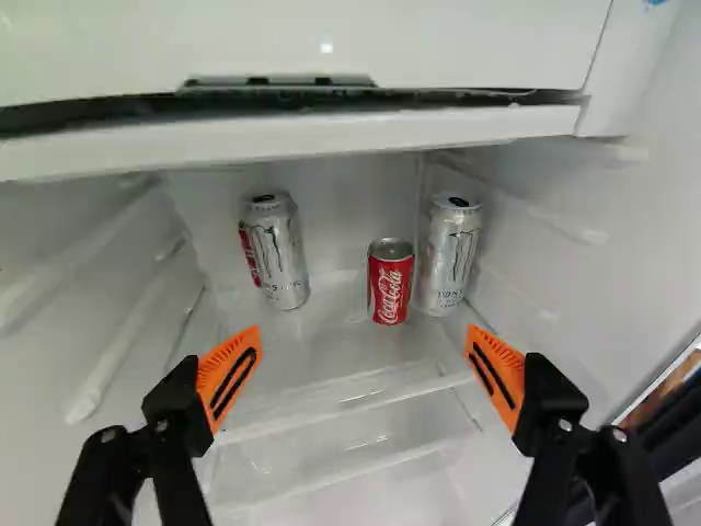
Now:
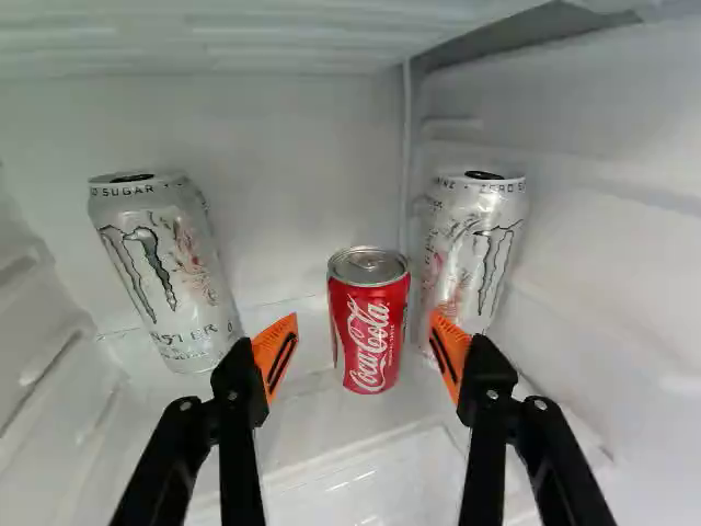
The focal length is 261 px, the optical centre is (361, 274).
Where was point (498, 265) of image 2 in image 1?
[464, 253]
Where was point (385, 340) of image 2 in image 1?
[398, 292]
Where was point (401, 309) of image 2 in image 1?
[409, 275]
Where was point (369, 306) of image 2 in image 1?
[391, 272]
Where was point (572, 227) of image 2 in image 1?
[507, 233]
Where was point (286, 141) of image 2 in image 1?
[339, 165]
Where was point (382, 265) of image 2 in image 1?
[399, 249]
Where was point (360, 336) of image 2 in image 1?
[385, 289]
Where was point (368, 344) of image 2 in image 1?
[389, 294]
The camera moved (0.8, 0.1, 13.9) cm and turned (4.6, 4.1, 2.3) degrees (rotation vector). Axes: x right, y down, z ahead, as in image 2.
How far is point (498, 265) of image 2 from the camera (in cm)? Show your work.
Same point in image 1: (464, 253)
Lens distortion: small
Corrected for the turn = (464, 253) rotated by (-4.6, -4.1, -2.3) degrees = (442, 271)
Parallax in x = 442 - 498 = -56 px
Pixels from centre = 442 - 361 = 81 px
Depth = (focal length * move right - pixels from centre * move ahead) / parallax = (261 * 0.8 - 81 * 13.9) / (-56) = (208.8 - 1125.9) / (-56) = -917.1 / (-56) = 16.4 cm
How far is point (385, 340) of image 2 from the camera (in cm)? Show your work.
Same point in image 1: (398, 292)
Lens distortion: small
Corrected for the turn = (398, 292) rotated by (-4.6, -4.1, -2.3) degrees = (380, 312)
Parallax in y = 312 - 340 = -28 px
Pixels from centre = 312 - 274 = 38 px
Depth = (focal length * move down - pixels from centre * move ahead) / parallax = (261 * 0.1 - 38 * 13.9) / (-28) = (26.1 - 528.2) / (-28) = -502.1 / (-28) = 17.9 cm
